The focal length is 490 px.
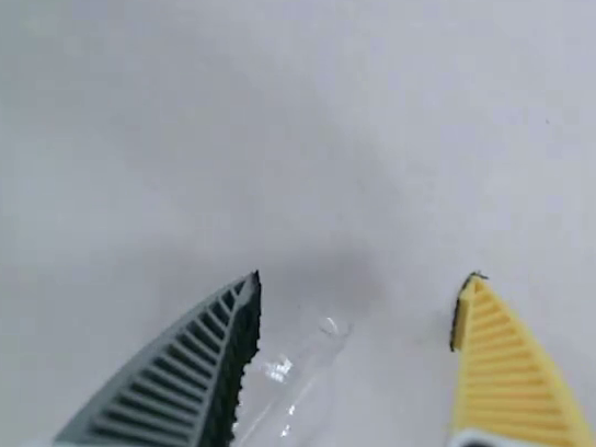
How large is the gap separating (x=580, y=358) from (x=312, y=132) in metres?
0.108

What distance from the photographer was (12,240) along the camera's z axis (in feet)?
0.550

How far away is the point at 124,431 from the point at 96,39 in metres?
0.111

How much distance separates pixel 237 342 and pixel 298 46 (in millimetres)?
81

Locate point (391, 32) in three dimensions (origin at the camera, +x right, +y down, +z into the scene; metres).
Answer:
(0.025, -0.051, 0.132)

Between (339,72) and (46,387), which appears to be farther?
(46,387)

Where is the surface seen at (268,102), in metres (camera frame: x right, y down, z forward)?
(-0.008, -0.035, 0.142)

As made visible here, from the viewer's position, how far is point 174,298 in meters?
0.165

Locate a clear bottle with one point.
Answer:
(298, 379)

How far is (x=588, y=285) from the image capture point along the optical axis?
14.6 cm

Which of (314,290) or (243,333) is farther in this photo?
(314,290)

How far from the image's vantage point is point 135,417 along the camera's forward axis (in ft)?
0.270

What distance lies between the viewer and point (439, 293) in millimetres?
152

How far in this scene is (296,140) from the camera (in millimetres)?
144

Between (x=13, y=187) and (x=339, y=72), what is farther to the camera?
(x=13, y=187)

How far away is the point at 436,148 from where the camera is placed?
139 millimetres

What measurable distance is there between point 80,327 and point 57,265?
2.3 cm

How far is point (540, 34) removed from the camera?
0.416 ft
